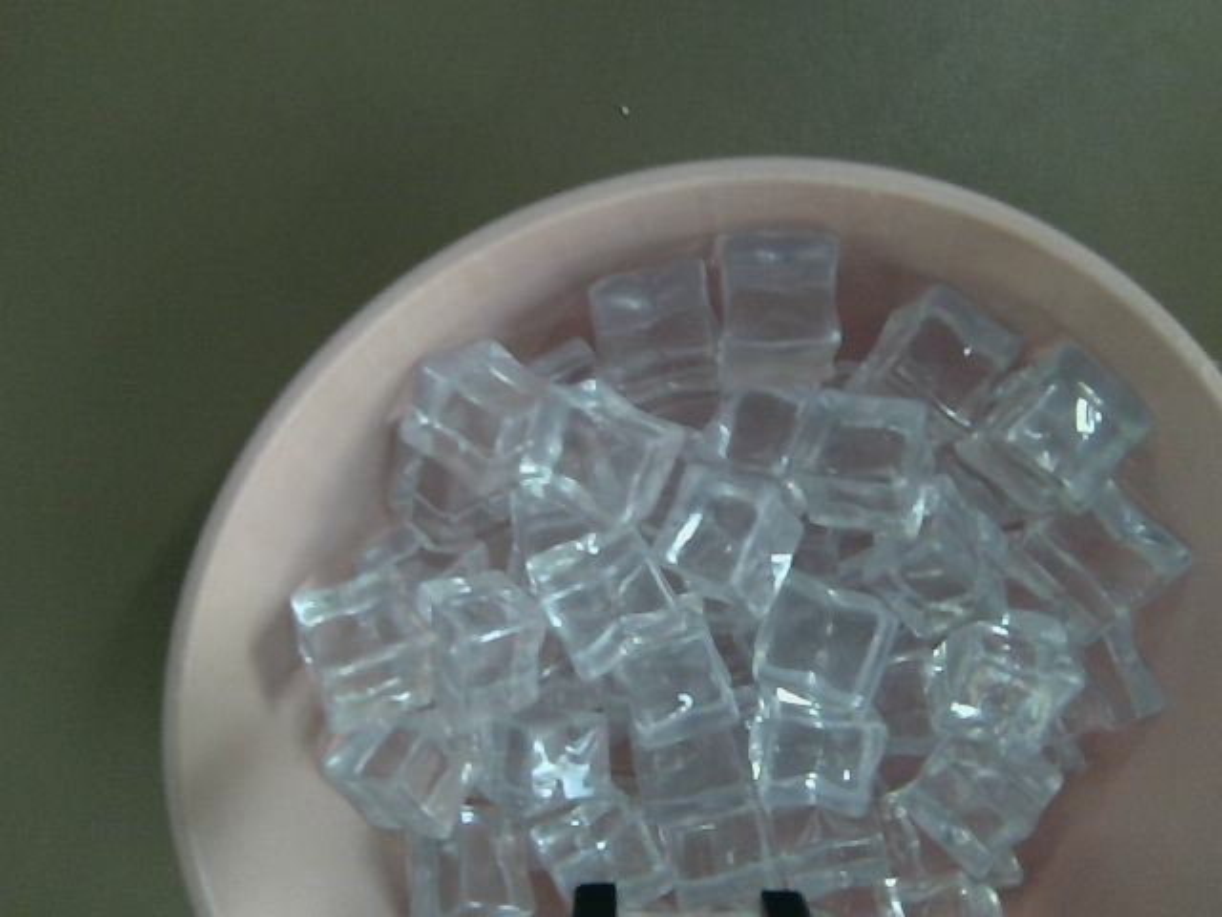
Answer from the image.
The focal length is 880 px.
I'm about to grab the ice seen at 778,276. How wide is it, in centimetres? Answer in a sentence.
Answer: The real width of the ice seen at 778,276 is roughly 2.1 centimetres.
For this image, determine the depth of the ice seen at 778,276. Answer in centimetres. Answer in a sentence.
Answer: The ice seen at 778,276 is at a depth of 16.5 centimetres.
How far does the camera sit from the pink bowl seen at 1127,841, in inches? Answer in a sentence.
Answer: Seen from the camera, the pink bowl seen at 1127,841 lies at a depth of 7.2 inches.
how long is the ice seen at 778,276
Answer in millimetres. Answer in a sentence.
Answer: The physical length of the ice seen at 778,276 comes to roughly 29 millimetres.
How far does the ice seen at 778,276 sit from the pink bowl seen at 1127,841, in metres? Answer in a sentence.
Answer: The ice seen at 778,276 lies at a distance from the pink bowl seen at 1127,841 of about 0.139 metres.
